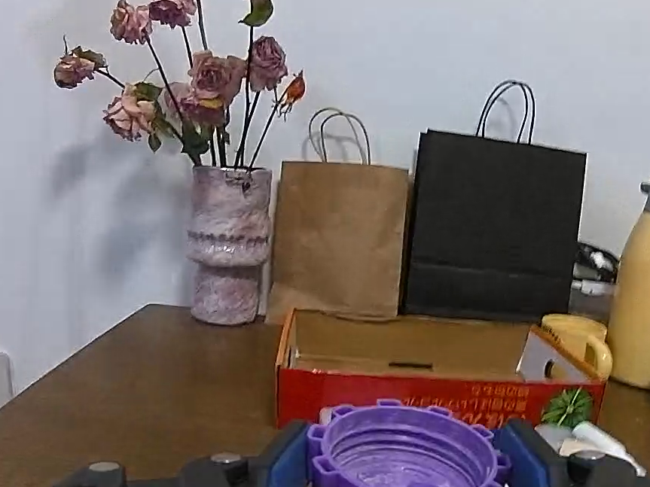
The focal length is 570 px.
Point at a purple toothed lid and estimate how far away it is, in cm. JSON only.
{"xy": [402, 476], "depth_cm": 14.2}
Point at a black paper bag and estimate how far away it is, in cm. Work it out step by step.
Location: (494, 224)
Edges: (410, 220), (577, 238)
Span in pixels = sqrt((577 - 410)^2 + (238 - 220)^2) = 168 px
True span: about 25.5 cm
Depth = focal length * true span / span in pixels = 570 * 25.5 / 168 = 86.5 cm
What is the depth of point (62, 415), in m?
0.46
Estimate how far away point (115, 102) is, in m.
0.65
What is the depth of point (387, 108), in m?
0.89
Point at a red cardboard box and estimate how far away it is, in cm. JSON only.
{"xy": [410, 347], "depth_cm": 74.2}
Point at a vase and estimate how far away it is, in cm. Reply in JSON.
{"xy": [230, 200], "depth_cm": 77.8}
